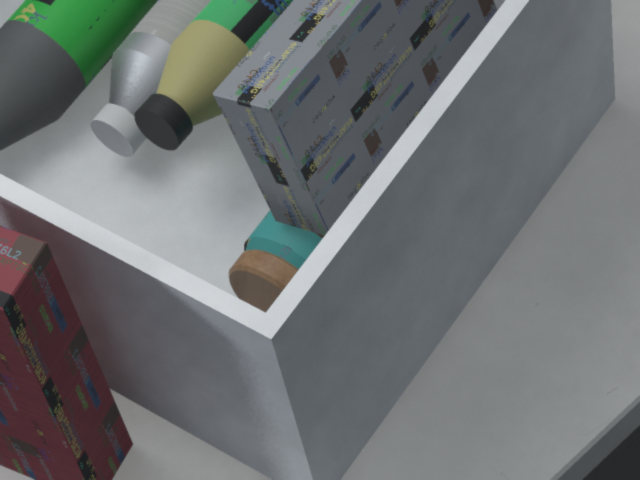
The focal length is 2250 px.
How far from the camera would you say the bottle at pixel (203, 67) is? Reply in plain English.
The distance between the camera and the bottle at pixel (203, 67) comes out to 1.213 m.

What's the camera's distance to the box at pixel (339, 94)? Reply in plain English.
The box at pixel (339, 94) has a depth from the camera of 1.136 m.

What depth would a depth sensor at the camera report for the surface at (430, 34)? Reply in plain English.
The z-distance from the camera to the surface at (430, 34) is 1.184 m.

